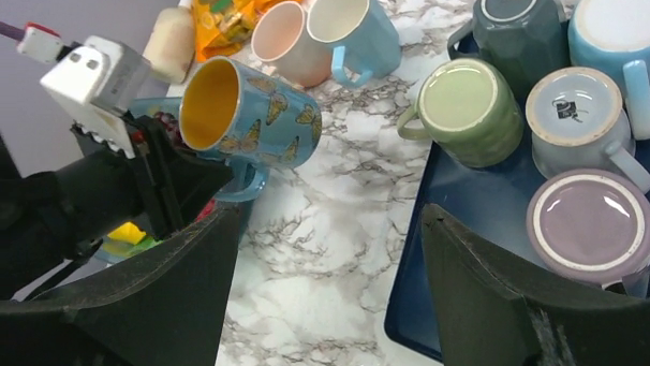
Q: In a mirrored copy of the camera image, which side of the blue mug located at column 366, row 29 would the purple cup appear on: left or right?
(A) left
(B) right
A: (A) left
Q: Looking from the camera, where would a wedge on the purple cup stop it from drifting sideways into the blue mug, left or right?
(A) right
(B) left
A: (B) left
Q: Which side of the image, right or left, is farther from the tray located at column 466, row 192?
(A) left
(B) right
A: (A) left
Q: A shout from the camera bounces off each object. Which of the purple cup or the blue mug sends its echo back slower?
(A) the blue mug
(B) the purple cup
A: (A) the blue mug
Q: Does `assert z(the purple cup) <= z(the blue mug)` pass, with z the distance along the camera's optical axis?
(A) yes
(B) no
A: (A) yes
